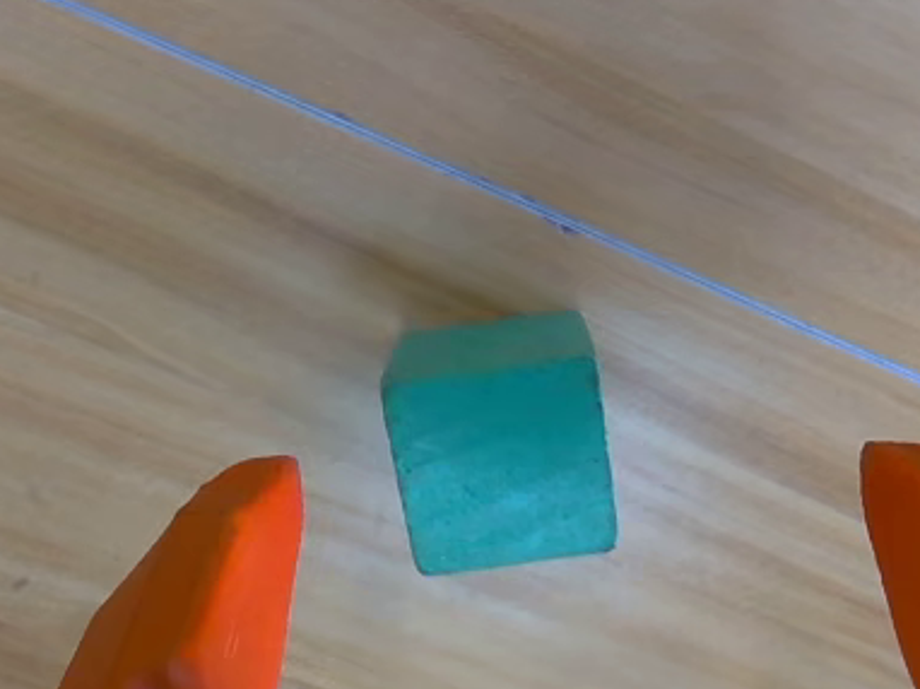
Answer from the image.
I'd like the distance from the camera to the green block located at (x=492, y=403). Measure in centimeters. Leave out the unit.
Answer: 17.5
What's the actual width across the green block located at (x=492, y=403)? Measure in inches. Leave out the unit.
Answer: 1.6
